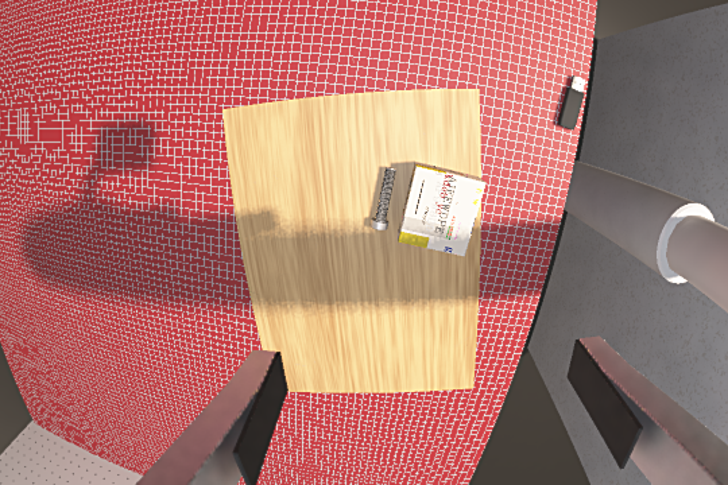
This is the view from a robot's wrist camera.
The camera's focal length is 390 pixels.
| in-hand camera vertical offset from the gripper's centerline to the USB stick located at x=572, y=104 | 9.1 cm up. |
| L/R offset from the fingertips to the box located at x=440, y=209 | 2.7 cm right. |
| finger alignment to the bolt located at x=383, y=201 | 1.9 cm left, then 0.0 cm up. |
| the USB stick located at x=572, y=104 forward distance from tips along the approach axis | 23.2 cm. |
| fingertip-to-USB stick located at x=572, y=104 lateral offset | 14.7 cm right. |
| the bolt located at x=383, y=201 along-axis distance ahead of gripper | 23.2 cm. |
